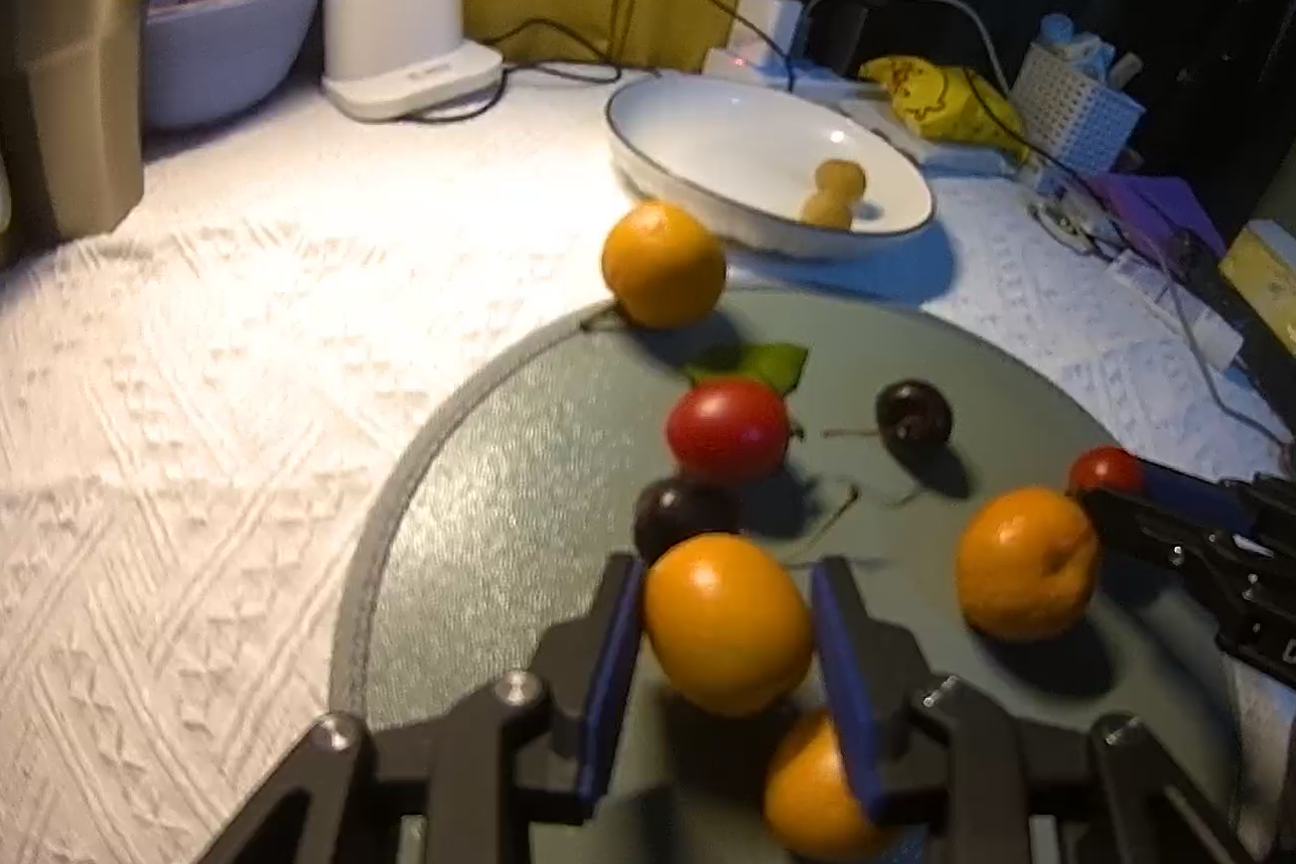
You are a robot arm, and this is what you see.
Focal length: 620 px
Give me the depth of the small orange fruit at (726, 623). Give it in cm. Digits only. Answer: 10.6
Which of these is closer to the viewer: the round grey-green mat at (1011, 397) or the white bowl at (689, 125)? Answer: round grey-green mat
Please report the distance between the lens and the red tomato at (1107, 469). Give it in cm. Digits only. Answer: 17.9
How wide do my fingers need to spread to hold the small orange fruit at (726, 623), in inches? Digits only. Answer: 1.2
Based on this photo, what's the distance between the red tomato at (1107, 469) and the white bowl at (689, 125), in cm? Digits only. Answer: 28.2
